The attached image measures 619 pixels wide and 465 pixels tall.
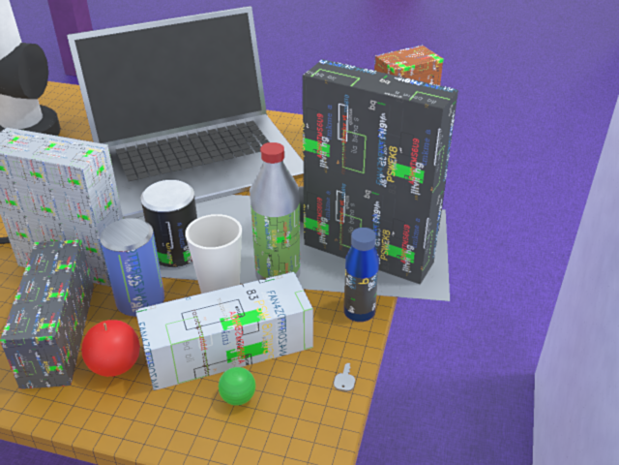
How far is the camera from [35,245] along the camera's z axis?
2.994ft

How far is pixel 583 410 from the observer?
1.05 meters

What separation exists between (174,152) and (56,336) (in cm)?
51.7

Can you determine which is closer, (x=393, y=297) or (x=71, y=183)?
(x=71, y=183)

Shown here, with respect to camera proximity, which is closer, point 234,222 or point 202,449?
point 202,449

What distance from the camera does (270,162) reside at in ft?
2.84

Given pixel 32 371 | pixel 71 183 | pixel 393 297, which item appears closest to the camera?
pixel 32 371

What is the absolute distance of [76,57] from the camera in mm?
1181

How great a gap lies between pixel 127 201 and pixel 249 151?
239mm

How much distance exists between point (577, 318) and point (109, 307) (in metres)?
0.80

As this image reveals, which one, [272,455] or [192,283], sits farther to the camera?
[192,283]

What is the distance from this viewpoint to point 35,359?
2.640 feet

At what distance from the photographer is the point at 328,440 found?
77.6cm

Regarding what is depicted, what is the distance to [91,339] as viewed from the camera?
2.684ft

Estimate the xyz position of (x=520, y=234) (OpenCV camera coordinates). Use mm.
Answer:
(628, 7, 2051)

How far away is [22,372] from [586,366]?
81.8 centimetres

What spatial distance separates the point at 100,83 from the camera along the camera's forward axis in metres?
1.21

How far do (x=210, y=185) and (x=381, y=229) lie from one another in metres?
0.34

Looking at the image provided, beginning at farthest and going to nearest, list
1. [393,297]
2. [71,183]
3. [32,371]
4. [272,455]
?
1. [393,297]
2. [71,183]
3. [32,371]
4. [272,455]

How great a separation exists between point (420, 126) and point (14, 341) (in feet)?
1.75

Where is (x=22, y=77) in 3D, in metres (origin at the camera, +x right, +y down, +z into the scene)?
(-0.492, -0.266, 1.184)

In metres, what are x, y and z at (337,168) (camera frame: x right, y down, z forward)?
(0.037, -0.087, 0.932)

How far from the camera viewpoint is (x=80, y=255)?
0.92m
